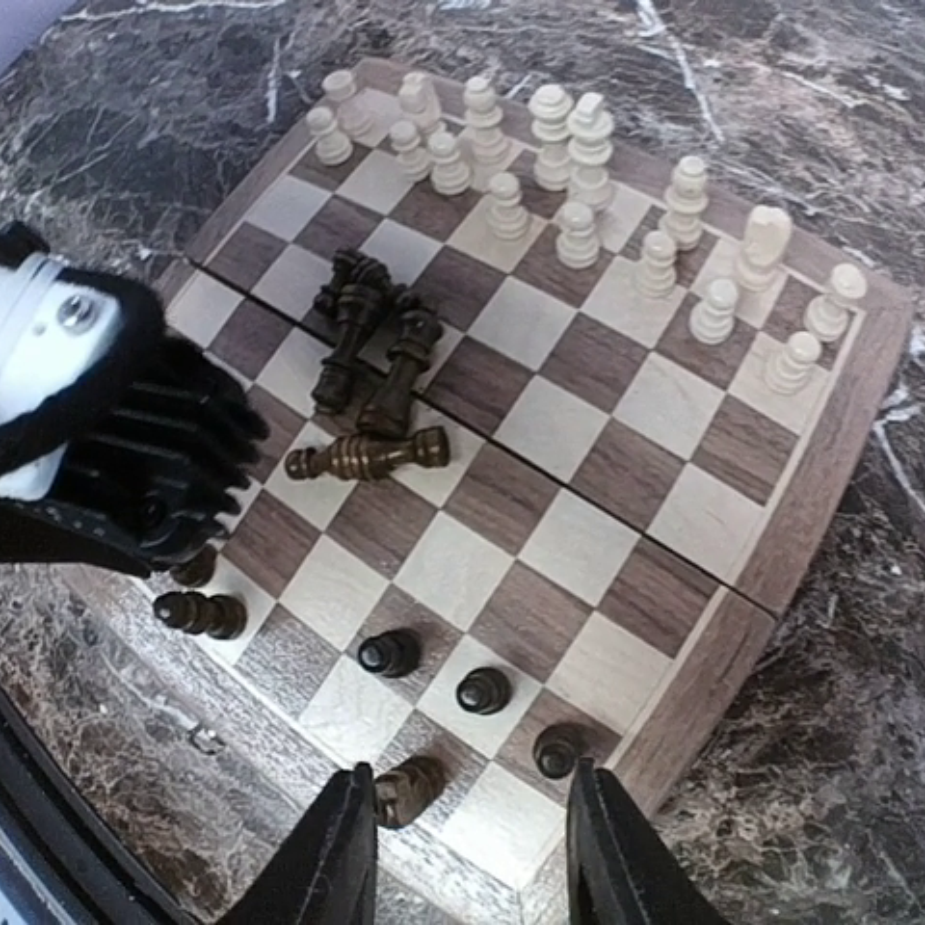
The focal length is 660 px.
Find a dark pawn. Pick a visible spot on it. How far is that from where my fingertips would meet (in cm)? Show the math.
Where the fingertips would meet: pixel (472, 799), depth ≈ 9.4 cm
Dark pawn: pixel (484, 688), depth ≈ 19.7 cm
Ahead = object depth - fingertip depth = 19.7 - 9.4 = 10.3 cm
Right of the fingertips ≈ 0.4 cm
Down from the fingertips ≈ 1.8 cm
Straight-line distance = √(ahead² + right² + down²) = √(10.3² + 0.4² + 1.8²) = 10.5 cm
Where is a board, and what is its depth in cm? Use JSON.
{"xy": [609, 548], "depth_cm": 21.1}
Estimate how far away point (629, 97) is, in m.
0.29
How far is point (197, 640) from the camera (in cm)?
22.4
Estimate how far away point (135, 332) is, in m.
0.09
